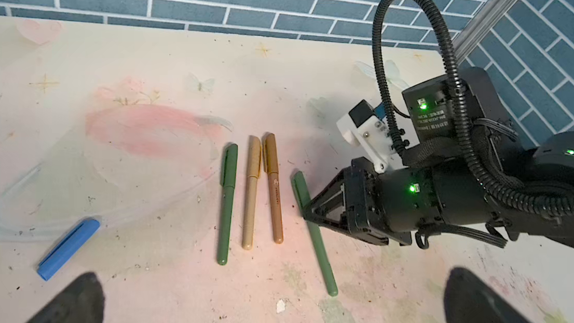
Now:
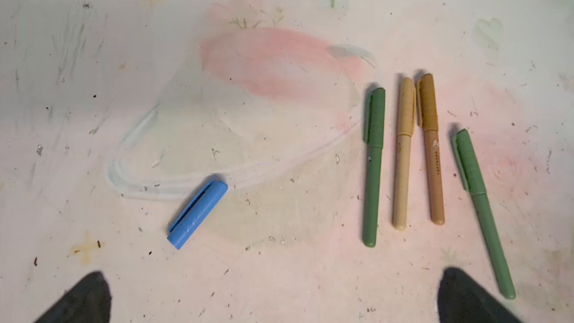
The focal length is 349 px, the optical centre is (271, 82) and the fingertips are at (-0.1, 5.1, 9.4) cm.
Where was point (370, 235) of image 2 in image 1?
[222, 256]
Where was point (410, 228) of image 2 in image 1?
[257, 248]
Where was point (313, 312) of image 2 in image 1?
out of view
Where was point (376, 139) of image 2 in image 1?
[229, 181]
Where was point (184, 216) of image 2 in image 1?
[54, 253]
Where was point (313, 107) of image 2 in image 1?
[180, 161]
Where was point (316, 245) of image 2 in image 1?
[176, 268]
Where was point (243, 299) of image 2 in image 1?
[106, 320]
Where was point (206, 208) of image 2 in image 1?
[76, 244]
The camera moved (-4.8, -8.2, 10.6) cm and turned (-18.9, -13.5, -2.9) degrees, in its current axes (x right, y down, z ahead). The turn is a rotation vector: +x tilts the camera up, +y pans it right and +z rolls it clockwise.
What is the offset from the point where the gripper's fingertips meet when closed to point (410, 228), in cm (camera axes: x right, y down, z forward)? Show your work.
Match in image 1: (257, 248)
Lens distortion: small
Without the rotation = (257, 248) rotated by (18.9, 13.5, 2.9) degrees = (333, 124)
Shift in y = 124 - 228 = -104 px
Pixels from centre = 124 - 82 = 42 px
Depth = (focal length · move down - pixels from centre · move ahead) / shift = (349 · (-8.2) - 42 · 10.6) / (-104) = (-2861.8 - 445.2) / (-104) = -3307 / (-104) = 31.8 cm
Right of the camera ≈ 12.7 cm
Down from the camera ≈ 12.4 cm
Offset = (right, down, depth) - fingertips = (12.7, 12.4, 31.8) - (-0.1, 5.1, 9.4) = (12.8, 7.3, 22.4) cm
Between the fingers? no
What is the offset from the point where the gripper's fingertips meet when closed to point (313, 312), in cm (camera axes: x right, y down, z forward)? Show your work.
Match in image 1: out of view, so can't triangulate
Depth ≈ 27.6 cm
Right of the camera ≈ 3.4 cm
Down from the camera ≈ 16.9 cm
Offset = (right, down, depth) - fingertips = (3.4, 16.9, 27.6) - (-0.1, 5.1, 9.4) = (3.5, 11.8, 18.2) cm
Between the fingers? no
